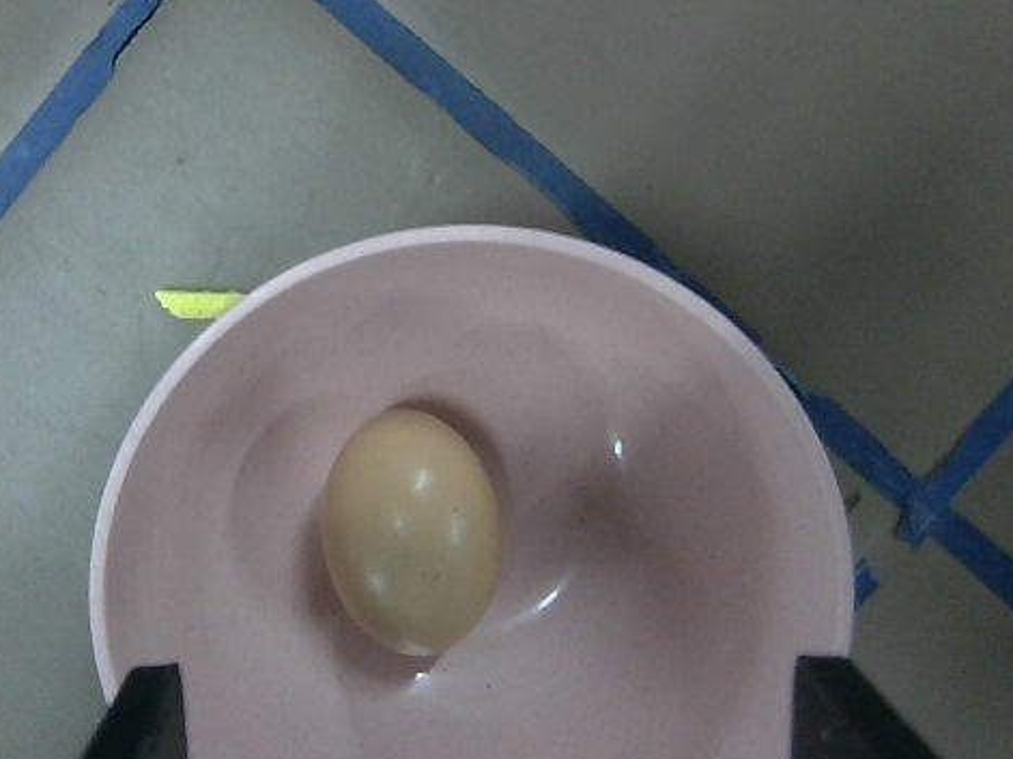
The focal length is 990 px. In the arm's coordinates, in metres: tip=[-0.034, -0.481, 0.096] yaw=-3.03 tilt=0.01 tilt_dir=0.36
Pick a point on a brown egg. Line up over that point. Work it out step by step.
Brown egg: pixel (409, 514)
Where the gripper would land: (461, 550)
Offset right in the picture ≈ -0.012 m
Offset up in the picture ≈ 0.008 m
Picture right, in the arm's axes = (cos(yaw), sin(yaw)) = (cos(-3.03), sin(-3.03)) = (-0.994, -0.111)
Picture up, in the arm's axes = (-sin(yaw), cos(yaw)) = (0.111, -0.994)
Move = offset right × picture right + offset up × picture up = -0.012 × (-0.994, -0.111) + 0.008 × (0.111, -0.994) = (0.013, -0.007) m
Goal = tip + move = (-0.034, -0.481) + (0.013, -0.007) = (-0.021, -0.488) m
Length of the move = √(0.013² + (-0.007)²) = 0.015 m
Lined up already (within 0.02 m)? 0.015 < 0.02, so yes
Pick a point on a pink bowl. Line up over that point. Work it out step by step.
Pink bowl: pixel (616, 702)
Where the gripper would land: (461, 550)
Offset right in the picture ≈ 0.036 m
Offset up in the picture ≈ -0.038 m
Picture right, in the arm's axes = (cos(yaw), sin(yaw)) = (cos(-3.03), sin(-3.03)) = (-0.994, -0.111)
Picture up, in the arm's axes = (-sin(yaw), cos(yaw)) = (0.111, -0.994)
Move = offset right × picture right + offset up × picture up = 0.036 × (-0.994, -0.111) + (-0.038) × (0.111, -0.994) = (-0.040, 0.034) m
Goal = tip + move = (-0.034, -0.481) + (-0.040, 0.034) = (-0.074, -0.447) m
Length of the move = √((-0.040)² + 0.034²) = 0.052 m
Lined up already (within 0.02 m)? 0.052 ≥ 0.02, so no
